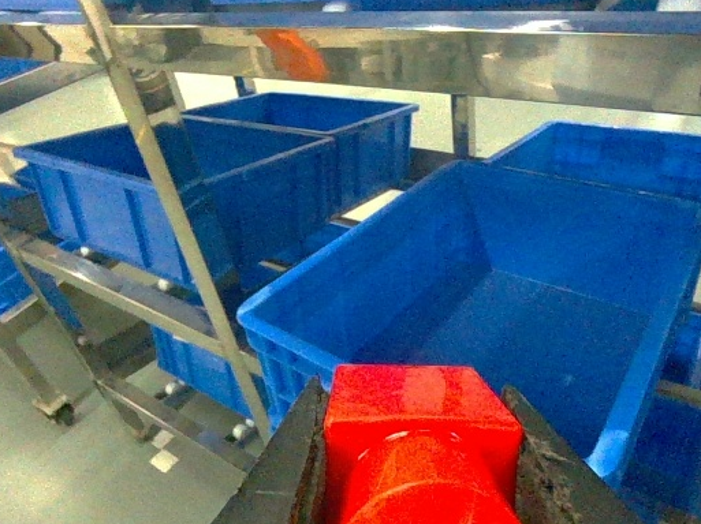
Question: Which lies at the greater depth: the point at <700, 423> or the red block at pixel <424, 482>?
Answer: The point at <700, 423>.

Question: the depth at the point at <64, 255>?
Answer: Approximately 101.2 cm.

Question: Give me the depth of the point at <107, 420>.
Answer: Approximately 158.3 cm.

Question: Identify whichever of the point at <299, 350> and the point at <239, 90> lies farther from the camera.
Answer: The point at <239, 90>.

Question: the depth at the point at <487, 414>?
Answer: Approximately 8.5 cm.

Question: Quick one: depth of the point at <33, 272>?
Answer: Approximately 115.2 cm.

